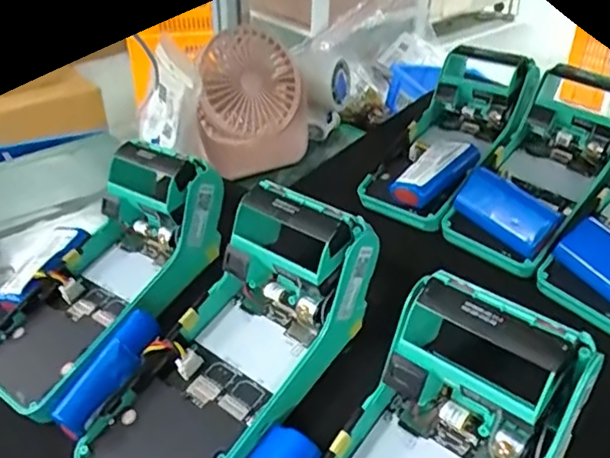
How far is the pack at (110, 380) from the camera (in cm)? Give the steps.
Edge pixels: (153, 316), (63, 431)
True span ≈ 7.4 cm
Span in pixels = √((153 − 63)² + (431 − 316)²) = 146 px
Focal length ≈ 580 px
Distance from the camera = focal length × true span / span in pixels = 580 × 7.4 / 146 = 29.4 cm
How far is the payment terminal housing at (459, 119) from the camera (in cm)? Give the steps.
Edge pixels: (508, 53), (393, 220)
True span ≈ 16.3 cm
Span in pixels = √((508 − 393)² + (220 − 53)²) = 203 px
Distance from the camera = focal length × true span / span in pixels = 580 × 16.3 / 203 = 46.6 cm
